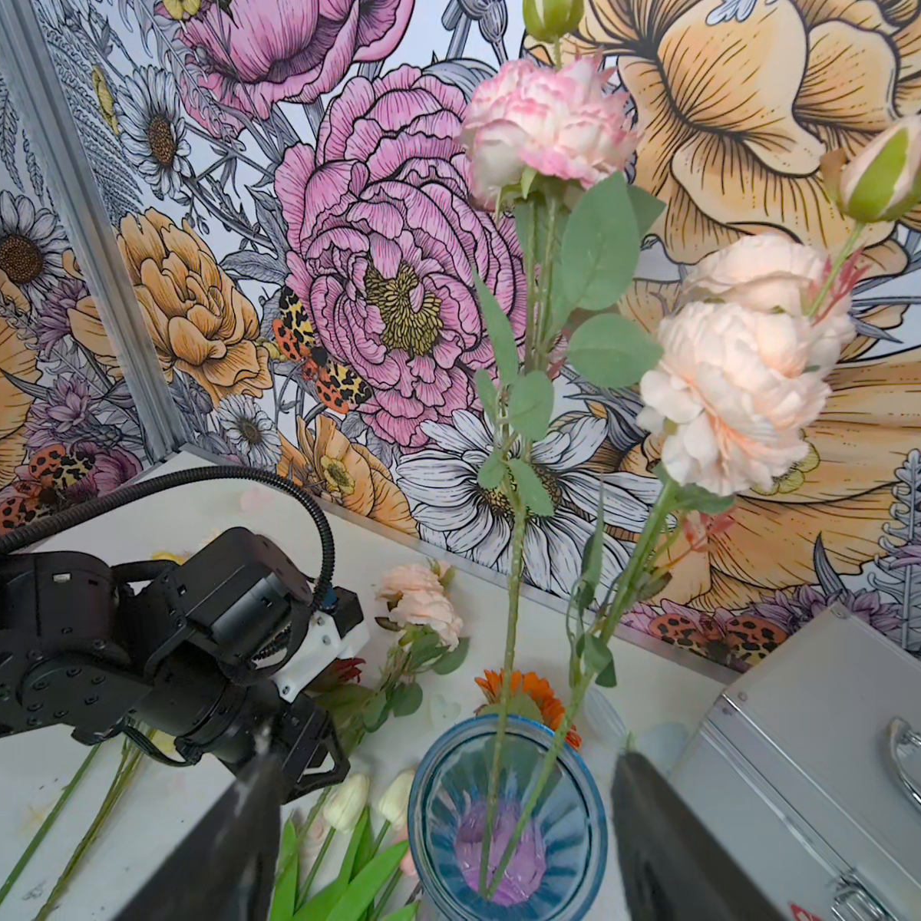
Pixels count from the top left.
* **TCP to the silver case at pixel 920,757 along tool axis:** 168 mm
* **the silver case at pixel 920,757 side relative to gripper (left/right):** right
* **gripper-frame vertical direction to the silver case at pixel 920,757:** down
